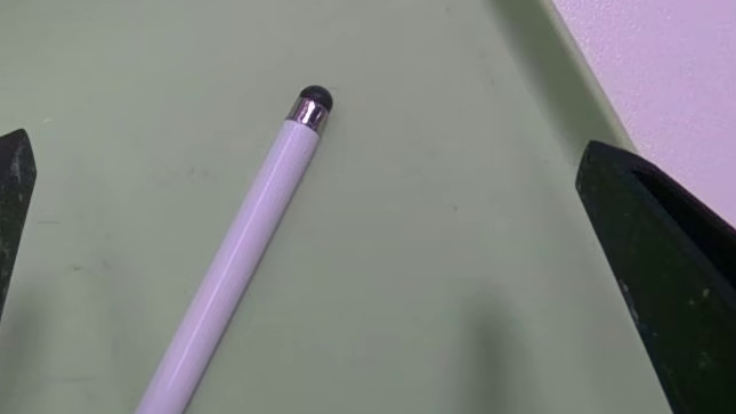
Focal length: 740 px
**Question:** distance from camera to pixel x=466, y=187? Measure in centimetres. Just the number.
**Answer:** 17

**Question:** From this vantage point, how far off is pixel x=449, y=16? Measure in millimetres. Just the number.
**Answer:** 181

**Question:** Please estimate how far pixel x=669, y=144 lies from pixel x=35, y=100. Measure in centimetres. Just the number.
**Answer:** 15

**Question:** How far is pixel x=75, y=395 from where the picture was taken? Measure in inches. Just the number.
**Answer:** 6

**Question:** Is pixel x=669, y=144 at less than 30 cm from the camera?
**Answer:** Yes

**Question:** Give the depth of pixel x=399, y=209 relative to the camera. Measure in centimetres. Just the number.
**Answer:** 17

